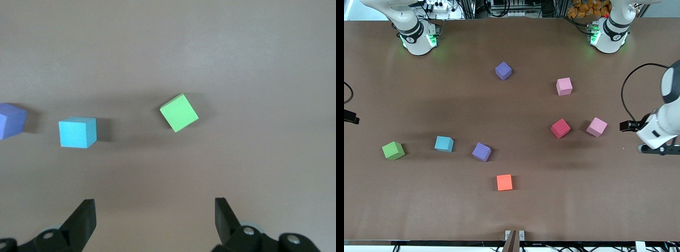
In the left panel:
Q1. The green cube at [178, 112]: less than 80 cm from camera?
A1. Yes.

